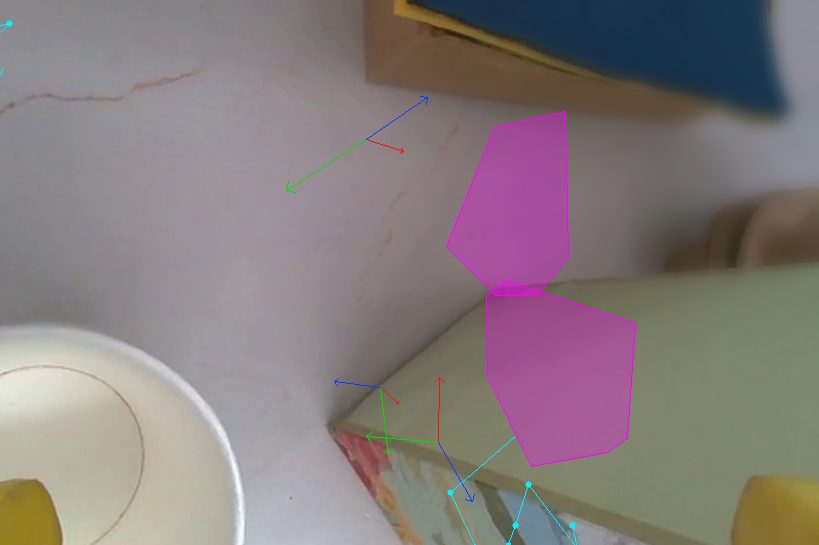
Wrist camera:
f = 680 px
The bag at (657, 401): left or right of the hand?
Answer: right
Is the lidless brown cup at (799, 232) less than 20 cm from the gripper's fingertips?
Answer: no
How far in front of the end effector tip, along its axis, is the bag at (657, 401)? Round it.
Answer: 6 cm
